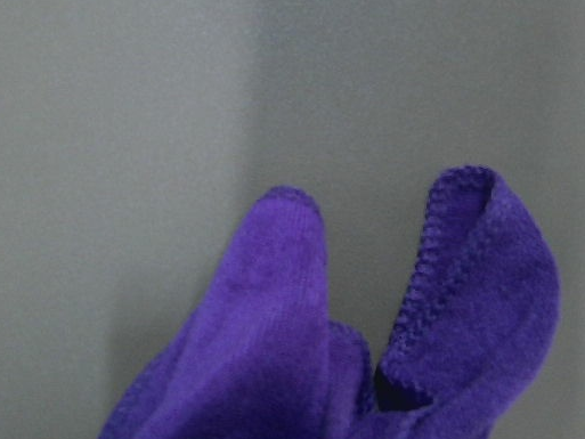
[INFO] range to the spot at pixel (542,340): 13.7 centimeters
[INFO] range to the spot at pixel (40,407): 15.5 centimeters
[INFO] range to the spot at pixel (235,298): 14.1 centimeters
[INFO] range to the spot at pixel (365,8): 16.0 centimeters
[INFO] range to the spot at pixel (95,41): 15.4 centimeters
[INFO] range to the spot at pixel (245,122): 15.8 centimeters
